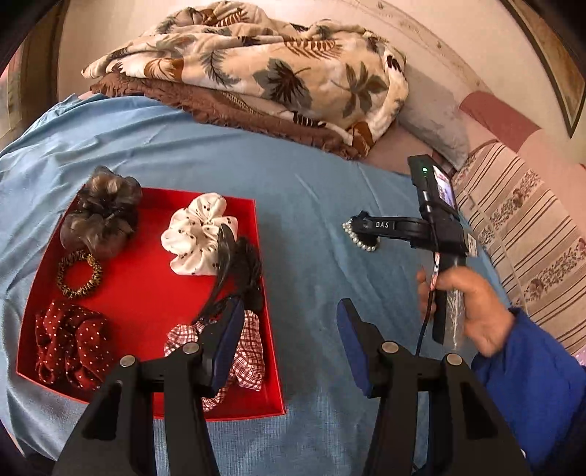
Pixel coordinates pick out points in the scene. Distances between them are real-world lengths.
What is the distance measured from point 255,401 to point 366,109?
623 millimetres

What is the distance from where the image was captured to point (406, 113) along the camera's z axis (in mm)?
483

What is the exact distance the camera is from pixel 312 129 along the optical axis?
50.2cm

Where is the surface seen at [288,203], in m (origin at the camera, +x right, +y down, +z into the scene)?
(-0.004, -0.065, 0.348)

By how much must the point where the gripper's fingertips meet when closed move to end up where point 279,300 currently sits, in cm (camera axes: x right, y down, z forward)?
(-1.2, 2.5, 10.5)

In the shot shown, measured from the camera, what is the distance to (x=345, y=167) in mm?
513

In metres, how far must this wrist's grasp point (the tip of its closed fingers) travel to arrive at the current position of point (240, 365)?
0.07

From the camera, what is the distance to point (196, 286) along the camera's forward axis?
206 millimetres

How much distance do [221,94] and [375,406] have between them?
631 mm

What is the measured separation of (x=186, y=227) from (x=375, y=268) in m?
0.26

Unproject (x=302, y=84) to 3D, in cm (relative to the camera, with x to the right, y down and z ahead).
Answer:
(2.5, -35.2, 40.0)

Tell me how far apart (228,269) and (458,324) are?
23.6 cm

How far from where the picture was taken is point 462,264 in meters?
0.18

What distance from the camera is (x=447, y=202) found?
0.20 metres

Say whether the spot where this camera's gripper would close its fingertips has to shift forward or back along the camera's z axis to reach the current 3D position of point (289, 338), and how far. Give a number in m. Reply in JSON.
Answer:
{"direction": "forward", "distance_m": 0.080}

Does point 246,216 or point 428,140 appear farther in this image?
point 428,140

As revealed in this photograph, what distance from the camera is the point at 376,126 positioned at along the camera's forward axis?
0.49 metres

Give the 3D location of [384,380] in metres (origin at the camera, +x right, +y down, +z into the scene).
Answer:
(0.033, 0.048, 0.063)

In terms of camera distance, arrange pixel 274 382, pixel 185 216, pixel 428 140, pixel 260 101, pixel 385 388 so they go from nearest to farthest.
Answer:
pixel 385 388 → pixel 274 382 → pixel 185 216 → pixel 260 101 → pixel 428 140

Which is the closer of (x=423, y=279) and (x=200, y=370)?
(x=200, y=370)

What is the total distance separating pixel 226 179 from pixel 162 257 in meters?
0.17

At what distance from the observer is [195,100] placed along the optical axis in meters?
0.42

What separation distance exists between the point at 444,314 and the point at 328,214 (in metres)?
0.24

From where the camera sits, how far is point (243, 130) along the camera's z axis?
0.47 meters

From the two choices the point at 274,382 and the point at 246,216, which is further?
the point at 246,216

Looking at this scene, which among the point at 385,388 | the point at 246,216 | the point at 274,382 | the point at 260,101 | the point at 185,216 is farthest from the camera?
the point at 260,101

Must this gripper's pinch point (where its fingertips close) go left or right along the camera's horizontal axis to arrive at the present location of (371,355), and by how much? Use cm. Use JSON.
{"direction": "right", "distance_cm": 3.1}
